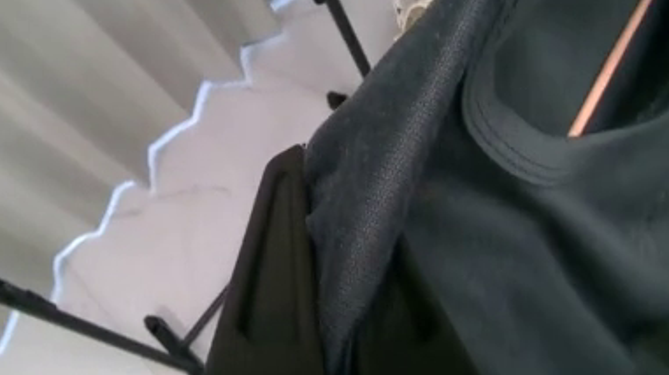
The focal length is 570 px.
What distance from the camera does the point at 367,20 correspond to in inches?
62.18

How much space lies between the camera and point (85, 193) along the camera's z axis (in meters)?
1.482

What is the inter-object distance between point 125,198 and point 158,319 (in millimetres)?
413

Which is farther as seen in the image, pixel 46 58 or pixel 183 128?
pixel 183 128

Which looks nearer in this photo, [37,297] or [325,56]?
[37,297]

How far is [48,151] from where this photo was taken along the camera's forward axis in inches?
53.28

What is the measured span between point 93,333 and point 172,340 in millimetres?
376

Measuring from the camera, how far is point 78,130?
1373mm

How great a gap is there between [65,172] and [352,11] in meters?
0.900

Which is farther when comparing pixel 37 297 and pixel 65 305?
pixel 65 305

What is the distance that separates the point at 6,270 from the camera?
4.562 feet

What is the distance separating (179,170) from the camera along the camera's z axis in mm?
1543

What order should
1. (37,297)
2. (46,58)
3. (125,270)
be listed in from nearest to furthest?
1. (37,297)
2. (46,58)
3. (125,270)

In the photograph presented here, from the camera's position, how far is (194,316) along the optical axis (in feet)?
4.295

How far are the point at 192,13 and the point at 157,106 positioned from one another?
0.911ft

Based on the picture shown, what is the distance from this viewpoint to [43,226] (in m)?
1.434

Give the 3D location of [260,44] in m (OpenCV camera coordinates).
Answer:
(-0.220, -0.423, 1.661)

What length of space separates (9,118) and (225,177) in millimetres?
543

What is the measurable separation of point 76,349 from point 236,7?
3.295ft

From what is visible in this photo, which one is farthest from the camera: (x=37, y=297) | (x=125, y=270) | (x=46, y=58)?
(x=125, y=270)

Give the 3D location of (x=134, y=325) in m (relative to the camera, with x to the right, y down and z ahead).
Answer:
(-0.492, 0.339, 1.348)

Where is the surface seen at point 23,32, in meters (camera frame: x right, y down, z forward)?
(-0.687, -0.345, 1.174)

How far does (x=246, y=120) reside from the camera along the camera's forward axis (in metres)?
1.548
